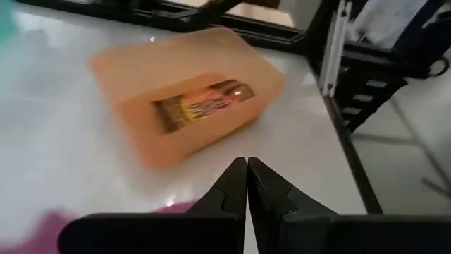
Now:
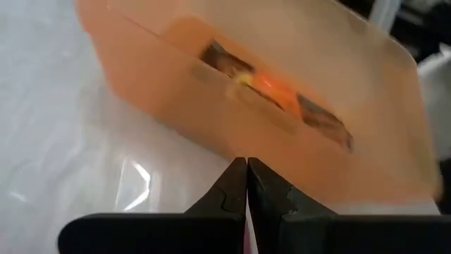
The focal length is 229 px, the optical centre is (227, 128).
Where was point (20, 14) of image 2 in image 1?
[90, 101]
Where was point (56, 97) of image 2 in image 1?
[106, 142]
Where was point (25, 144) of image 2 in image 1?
[91, 167]
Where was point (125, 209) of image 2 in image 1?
[137, 199]
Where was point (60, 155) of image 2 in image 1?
[107, 172]
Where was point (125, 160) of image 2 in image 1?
[139, 174]
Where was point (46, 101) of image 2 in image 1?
[101, 145]
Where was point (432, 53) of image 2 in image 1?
[401, 88]
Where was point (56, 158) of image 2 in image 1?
[105, 173]
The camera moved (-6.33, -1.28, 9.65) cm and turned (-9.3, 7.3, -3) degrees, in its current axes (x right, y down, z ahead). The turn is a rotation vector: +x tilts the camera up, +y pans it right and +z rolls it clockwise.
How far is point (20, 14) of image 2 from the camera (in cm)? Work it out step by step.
In image 1: (90, 101)
Lens distortion: small
Corrected for the turn = (90, 101) rotated by (9.3, -7.3, 3) degrees = (43, 49)
Parallax in y = 49 − 14 = 35 px
Pixels from centre = 49 − 128 = -79 px
Depth = (focal length × move down − pixels from centre × move ahead) ÷ parallax = (229 × (-1.28) − (-79) × 9.65) ÷ 35 = (-293.12 − (-762.35)) ÷ 35 = 469.23 ÷ 35 = 13.4 cm
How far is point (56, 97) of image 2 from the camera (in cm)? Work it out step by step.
In image 1: (106, 142)
Lens distortion: small
Corrected for the turn = (106, 142) rotated by (9.3, -7.3, 3) degrees = (65, 97)
Parallax in x = 65 − 56 = 9 px, too small to triangulate
Estimated depth ≈ 12.4 cm
